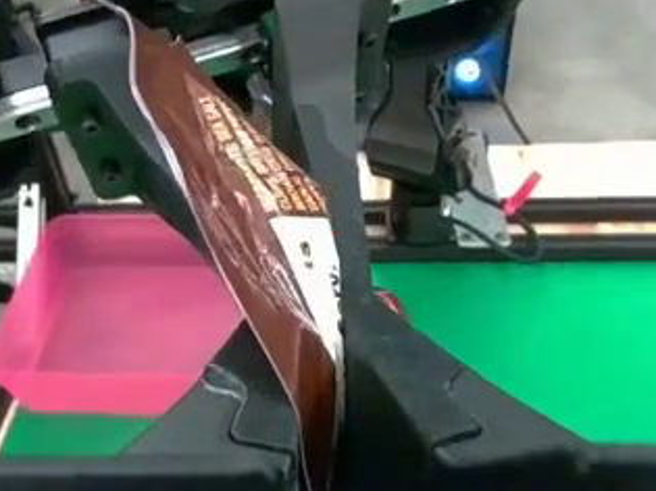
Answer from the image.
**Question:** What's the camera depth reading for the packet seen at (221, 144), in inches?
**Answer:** 3.9 inches

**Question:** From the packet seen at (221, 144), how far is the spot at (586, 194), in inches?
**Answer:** 27.7 inches

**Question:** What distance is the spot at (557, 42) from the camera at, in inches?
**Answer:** 103.9 inches

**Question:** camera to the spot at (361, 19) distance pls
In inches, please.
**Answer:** 6.3 inches

